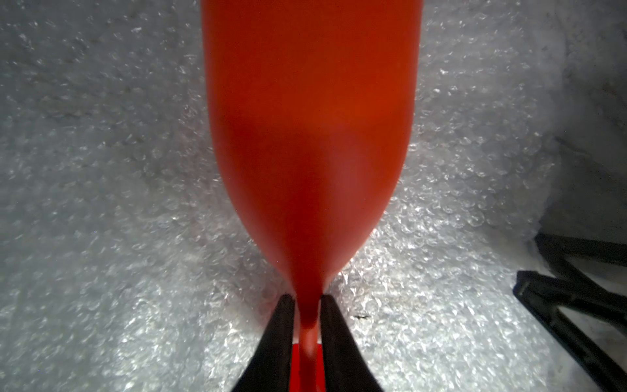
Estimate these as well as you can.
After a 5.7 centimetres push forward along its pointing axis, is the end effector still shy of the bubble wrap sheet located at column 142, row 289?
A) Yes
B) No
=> B)
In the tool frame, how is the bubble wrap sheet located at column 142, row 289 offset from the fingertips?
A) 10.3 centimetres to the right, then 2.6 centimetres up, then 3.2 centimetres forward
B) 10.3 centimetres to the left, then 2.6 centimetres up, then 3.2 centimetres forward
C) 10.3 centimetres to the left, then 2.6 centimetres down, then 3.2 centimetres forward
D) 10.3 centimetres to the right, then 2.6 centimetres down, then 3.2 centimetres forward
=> C)
